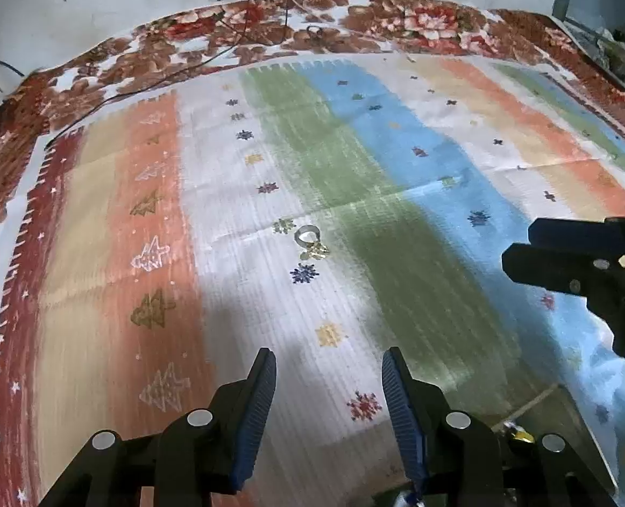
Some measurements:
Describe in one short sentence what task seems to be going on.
The gripper seems to be reaching to pick up the small metal ring with charms from the cloth.

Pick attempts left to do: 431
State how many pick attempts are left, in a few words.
431 pick attempts

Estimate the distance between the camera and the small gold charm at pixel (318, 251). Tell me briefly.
Approximately 29.1cm.

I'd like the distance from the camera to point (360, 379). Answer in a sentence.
It's 21.9cm away.

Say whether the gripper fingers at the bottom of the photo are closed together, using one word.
No

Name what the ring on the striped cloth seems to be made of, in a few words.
Shiny metal

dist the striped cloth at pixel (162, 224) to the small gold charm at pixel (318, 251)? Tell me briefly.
Around 16.4cm.

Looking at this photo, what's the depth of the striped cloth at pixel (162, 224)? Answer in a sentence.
I'd estimate 31.5cm.

